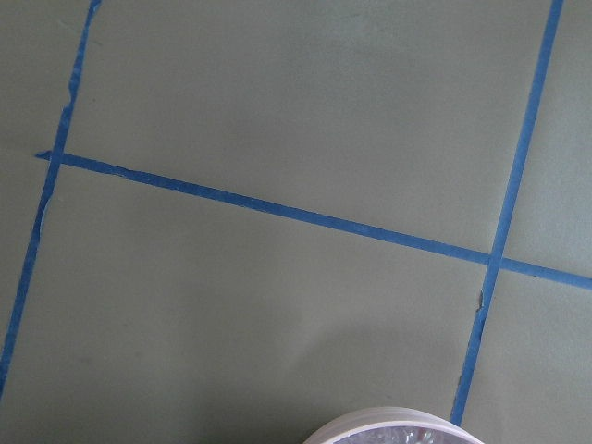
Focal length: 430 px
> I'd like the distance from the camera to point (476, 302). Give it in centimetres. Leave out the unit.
38.2
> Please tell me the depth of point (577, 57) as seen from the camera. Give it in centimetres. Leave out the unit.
38.2
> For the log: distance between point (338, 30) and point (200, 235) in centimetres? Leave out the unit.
22.2
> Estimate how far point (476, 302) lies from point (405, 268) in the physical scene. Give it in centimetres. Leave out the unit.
7.0
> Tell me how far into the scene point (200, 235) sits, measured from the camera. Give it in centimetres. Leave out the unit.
38.4
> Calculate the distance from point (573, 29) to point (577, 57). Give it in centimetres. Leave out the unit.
2.6
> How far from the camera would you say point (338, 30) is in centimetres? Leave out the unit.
38.3
